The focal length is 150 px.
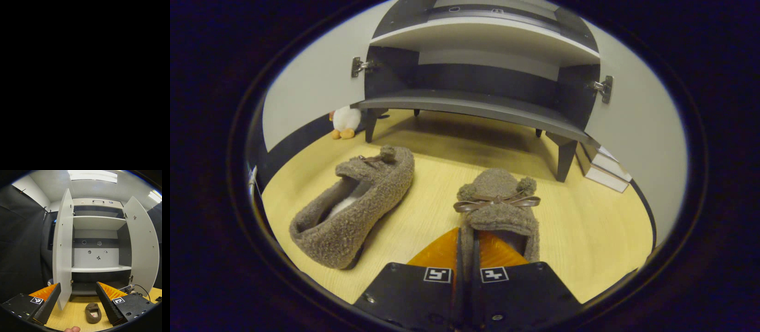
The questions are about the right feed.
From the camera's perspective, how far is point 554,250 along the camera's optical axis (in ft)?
0.482

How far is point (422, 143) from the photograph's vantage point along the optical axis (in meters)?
0.325

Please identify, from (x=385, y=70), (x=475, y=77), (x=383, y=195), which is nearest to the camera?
(x=383, y=195)

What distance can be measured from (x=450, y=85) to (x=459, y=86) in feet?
0.092

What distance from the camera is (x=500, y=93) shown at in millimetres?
402

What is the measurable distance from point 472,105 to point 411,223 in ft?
0.690

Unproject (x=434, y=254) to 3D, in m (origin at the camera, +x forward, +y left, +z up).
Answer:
(0.090, 0.023, -0.071)

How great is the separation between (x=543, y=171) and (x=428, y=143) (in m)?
0.266

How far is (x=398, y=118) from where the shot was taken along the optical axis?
1.440 ft

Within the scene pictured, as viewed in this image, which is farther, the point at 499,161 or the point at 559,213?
the point at 499,161

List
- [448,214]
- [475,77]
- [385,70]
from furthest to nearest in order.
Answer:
[475,77], [385,70], [448,214]

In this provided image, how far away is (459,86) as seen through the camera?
16.22 inches

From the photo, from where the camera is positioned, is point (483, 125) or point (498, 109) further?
point (483, 125)

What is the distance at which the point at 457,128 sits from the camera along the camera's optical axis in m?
0.409

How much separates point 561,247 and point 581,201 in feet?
0.441

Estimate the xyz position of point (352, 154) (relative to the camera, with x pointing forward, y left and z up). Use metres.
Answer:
(0.266, 0.262, 0.039)

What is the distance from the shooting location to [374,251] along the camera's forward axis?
0.128m

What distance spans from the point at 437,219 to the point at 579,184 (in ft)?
1.045

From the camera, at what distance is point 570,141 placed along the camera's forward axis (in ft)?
0.724

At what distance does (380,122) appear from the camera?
40.8 centimetres

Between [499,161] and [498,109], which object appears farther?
[499,161]

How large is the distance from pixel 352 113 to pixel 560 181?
1.807 feet

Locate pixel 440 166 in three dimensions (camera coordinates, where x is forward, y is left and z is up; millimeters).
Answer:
(267, 46, 5)
